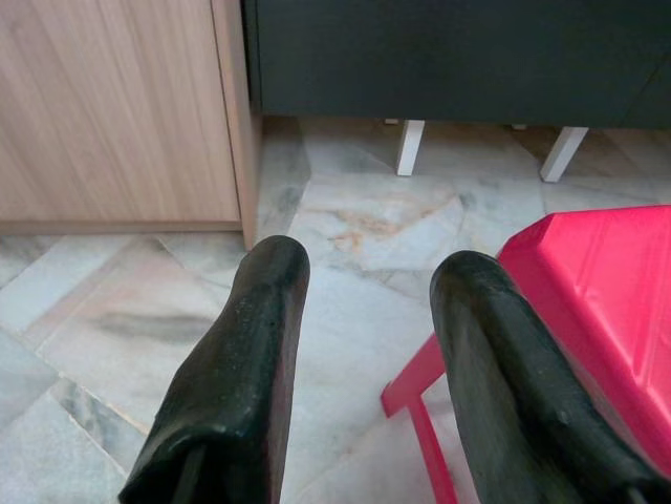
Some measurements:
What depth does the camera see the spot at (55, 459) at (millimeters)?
Looks like 599 millimeters.

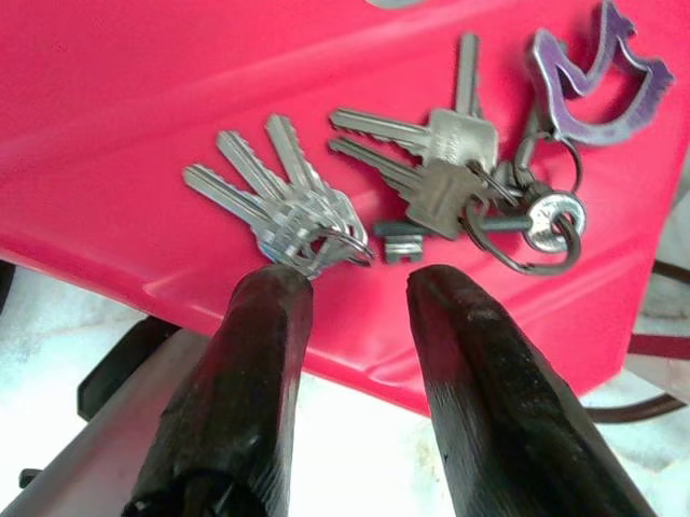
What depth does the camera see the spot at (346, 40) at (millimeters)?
Looks like 124 millimeters.

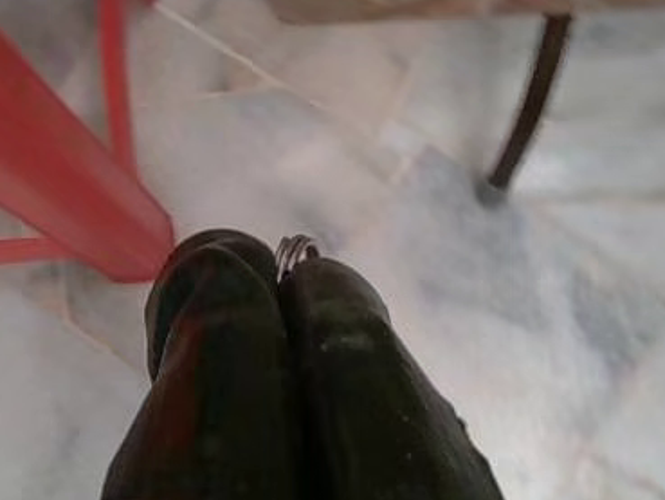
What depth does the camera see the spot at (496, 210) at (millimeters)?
Looks like 697 millimeters.

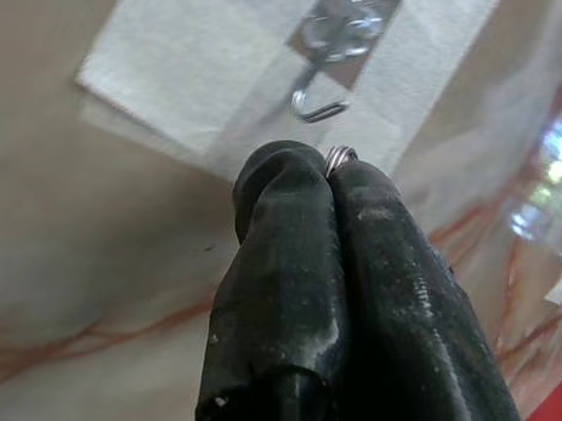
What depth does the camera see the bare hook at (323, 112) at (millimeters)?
Looks like 120 millimeters.

